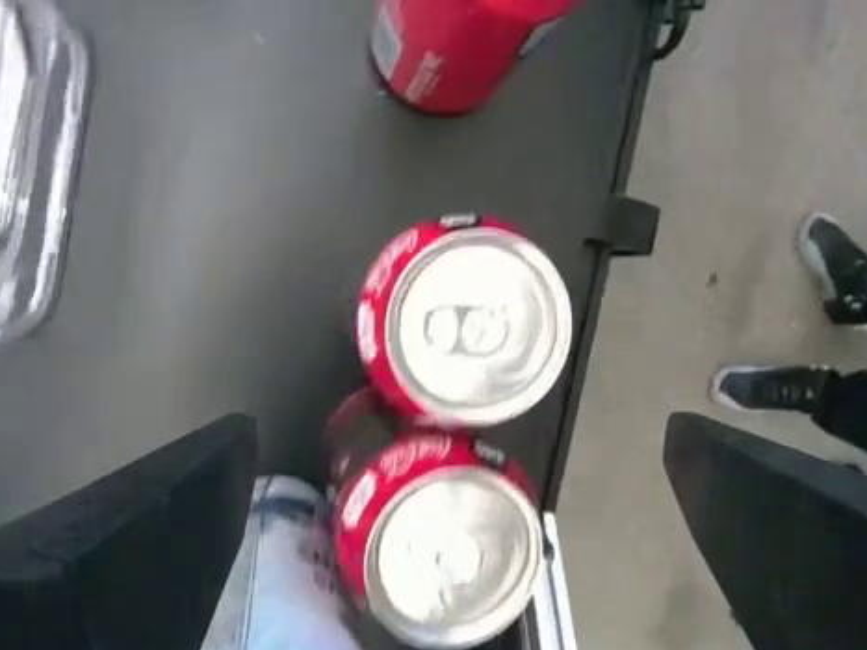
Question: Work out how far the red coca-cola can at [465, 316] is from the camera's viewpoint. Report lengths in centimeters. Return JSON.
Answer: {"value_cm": 16.9}

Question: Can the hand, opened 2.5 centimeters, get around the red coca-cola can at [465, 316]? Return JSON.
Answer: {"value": false}

